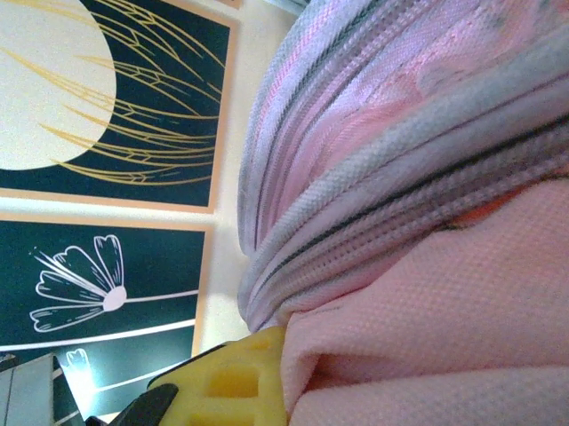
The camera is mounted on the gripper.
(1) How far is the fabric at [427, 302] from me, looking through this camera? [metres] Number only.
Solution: 0.054
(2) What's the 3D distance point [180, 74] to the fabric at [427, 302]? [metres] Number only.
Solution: 0.586
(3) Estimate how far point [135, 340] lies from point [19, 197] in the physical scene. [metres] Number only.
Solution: 0.275
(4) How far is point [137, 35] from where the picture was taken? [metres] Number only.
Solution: 0.516
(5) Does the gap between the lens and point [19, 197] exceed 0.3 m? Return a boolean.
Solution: True
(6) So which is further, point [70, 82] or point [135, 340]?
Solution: point [135, 340]
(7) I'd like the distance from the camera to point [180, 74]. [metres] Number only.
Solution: 0.555
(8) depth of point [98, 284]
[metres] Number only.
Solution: 0.530
